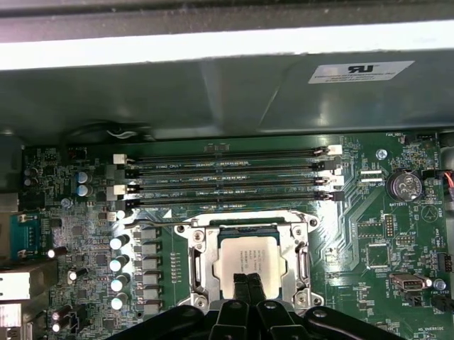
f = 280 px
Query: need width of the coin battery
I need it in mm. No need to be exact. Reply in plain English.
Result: My estimate is 24 mm.
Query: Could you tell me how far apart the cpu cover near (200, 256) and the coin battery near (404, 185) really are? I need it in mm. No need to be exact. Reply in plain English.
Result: It's about 150 mm.
